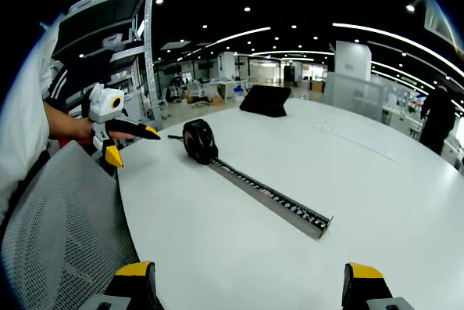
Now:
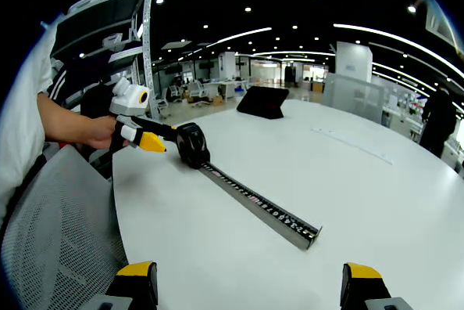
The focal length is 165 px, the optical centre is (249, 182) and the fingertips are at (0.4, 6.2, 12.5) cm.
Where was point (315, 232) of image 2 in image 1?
[327, 222]
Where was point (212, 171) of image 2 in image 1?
[221, 166]
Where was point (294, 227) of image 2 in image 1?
[306, 217]
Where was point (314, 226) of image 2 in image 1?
[325, 216]
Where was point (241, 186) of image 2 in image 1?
[252, 180]
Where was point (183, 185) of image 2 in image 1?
[191, 180]
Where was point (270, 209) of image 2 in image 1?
[282, 201]
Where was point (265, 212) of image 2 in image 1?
[277, 204]
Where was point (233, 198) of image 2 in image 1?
[244, 192]
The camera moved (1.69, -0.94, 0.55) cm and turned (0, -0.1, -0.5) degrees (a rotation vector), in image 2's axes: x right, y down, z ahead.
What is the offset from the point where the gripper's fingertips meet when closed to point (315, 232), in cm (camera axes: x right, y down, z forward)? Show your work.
Same point in image 1: (327, 222)
Lens distortion: too large to triangulate
Depth by eye: about 17.9 cm
Right of the camera: about 7.9 cm
Down from the camera: about 6.0 cm
From the fingertips = (right, down, depth) - fingertips = (7.9, 6.0, 17.9) - (0.4, 6.2, 12.5) = (7.5, -0.2, 5.4) cm
Between the fingers? no
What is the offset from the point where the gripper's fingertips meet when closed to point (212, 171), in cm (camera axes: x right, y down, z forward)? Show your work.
Same point in image 1: (221, 166)
Lens distortion: small
With the camera's turn undone = (221, 166) rotated by (0, 0.1, 0.5) degrees = (221, 166)
Parallax in x = 221 - 212 = 9 px, too small to triangulate
Depth by eye: about 30.1 cm
Right of the camera: about -7.0 cm
Down from the camera: about -2.0 cm
From the fingertips = (right, down, depth) - fingertips = (-7.0, -2.0, 30.1) - (0.4, 6.2, 12.5) = (-7.4, -8.2, 17.6) cm
Between the fingers? no
